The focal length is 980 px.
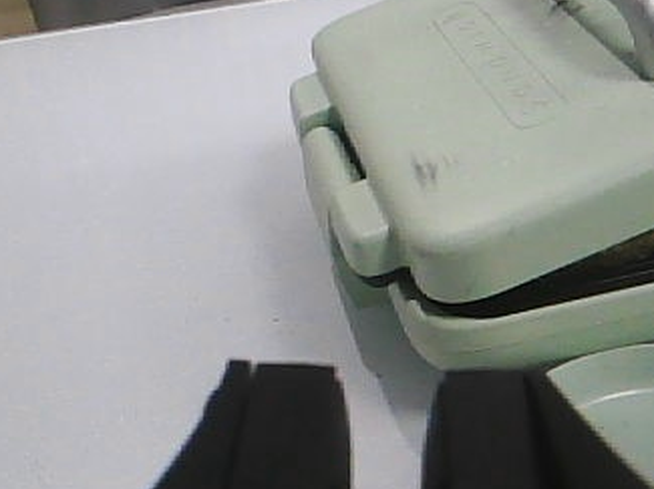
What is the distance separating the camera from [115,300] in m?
0.558

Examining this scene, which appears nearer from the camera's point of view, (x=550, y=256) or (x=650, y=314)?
(x=550, y=256)

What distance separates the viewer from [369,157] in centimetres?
46.7

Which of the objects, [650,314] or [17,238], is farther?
[17,238]

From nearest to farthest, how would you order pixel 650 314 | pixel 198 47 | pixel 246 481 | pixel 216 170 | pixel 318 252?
pixel 246 481
pixel 650 314
pixel 318 252
pixel 216 170
pixel 198 47

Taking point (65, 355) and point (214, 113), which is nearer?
point (65, 355)

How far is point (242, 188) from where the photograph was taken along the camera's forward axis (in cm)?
64.2

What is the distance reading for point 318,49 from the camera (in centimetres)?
56.5

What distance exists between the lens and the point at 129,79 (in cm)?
80.3

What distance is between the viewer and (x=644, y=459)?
411 mm

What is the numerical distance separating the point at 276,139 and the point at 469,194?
299 mm

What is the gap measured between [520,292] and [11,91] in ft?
1.725

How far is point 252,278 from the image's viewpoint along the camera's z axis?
1.838ft

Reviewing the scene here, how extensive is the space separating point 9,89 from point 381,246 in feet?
1.598

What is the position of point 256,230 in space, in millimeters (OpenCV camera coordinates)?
(-42, -9, 600)

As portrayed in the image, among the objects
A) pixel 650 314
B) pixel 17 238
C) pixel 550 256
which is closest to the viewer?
pixel 550 256

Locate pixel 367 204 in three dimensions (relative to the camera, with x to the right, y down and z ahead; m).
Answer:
(0.018, -0.018, 0.447)

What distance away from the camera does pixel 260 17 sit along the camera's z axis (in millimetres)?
886

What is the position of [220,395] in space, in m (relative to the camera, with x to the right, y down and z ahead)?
(-0.011, 0.016, 0.106)

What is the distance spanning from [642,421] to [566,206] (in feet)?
0.348

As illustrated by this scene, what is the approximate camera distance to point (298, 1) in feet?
2.982

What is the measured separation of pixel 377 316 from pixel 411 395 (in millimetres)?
63

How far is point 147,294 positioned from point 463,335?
21.3 centimetres
